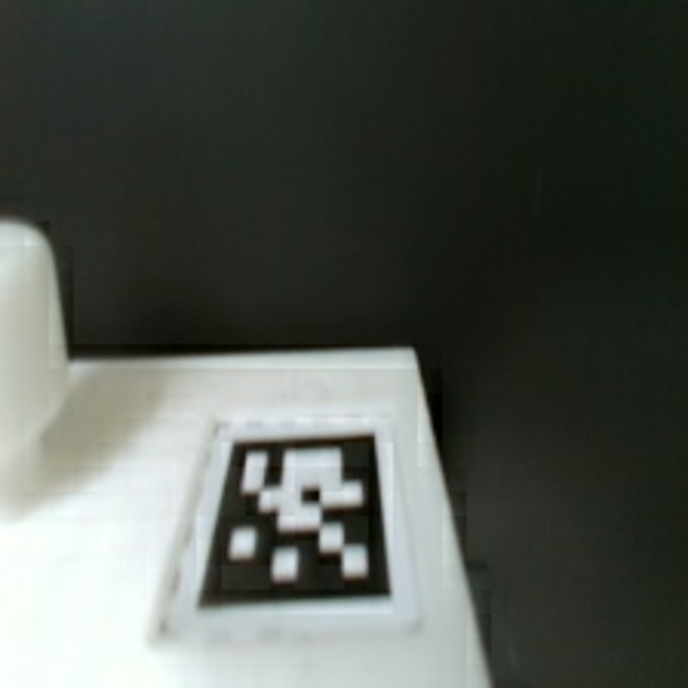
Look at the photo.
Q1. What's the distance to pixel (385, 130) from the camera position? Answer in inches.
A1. 4 inches

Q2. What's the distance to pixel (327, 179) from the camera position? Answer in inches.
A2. 4 inches

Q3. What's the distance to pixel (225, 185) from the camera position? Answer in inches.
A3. 4 inches

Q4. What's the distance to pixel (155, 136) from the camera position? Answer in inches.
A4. 4 inches

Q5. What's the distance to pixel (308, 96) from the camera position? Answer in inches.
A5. 4 inches

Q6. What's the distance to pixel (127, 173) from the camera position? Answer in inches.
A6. 4 inches

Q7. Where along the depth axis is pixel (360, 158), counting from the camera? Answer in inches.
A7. 4 inches

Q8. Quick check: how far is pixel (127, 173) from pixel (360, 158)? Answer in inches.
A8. 2 inches

